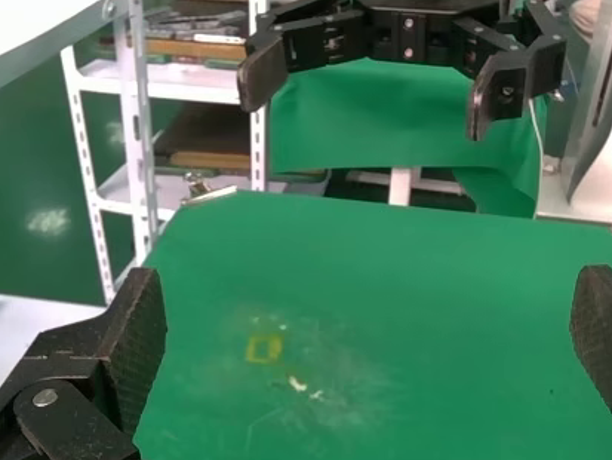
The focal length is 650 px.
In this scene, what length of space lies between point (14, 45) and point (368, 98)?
37.92 inches

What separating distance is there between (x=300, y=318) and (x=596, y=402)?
27.8 centimetres

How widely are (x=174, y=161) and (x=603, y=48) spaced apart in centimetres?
123.1

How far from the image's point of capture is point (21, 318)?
2.533 ft

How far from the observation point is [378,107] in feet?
4.39

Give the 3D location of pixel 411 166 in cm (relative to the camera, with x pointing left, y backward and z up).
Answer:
(-23.0, -140.9, 13.7)

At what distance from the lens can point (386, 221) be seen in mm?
784

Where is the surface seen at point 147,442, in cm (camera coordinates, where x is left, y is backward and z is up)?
(12.2, -49.7, -16.5)

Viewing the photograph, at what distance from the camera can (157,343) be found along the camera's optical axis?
0.480 feet

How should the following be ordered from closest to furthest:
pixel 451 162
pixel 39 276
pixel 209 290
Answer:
1. pixel 209 290
2. pixel 451 162
3. pixel 39 276

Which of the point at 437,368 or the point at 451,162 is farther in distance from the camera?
the point at 451,162

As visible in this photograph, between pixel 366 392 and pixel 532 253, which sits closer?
pixel 366 392

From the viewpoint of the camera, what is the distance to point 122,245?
80.40 inches

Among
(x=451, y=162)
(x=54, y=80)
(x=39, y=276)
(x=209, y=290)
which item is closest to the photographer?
(x=209, y=290)

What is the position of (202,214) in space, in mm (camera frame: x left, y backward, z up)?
(125, -783, 18)

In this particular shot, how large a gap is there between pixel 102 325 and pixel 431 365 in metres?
0.49

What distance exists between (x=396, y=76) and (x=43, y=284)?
4.157 feet

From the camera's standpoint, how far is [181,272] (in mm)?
681

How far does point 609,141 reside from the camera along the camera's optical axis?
1.83 m

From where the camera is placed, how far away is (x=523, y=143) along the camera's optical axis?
1.30 m

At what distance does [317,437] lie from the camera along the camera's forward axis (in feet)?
1.67

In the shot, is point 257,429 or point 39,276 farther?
point 39,276

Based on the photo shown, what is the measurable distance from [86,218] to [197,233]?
164.7 centimetres
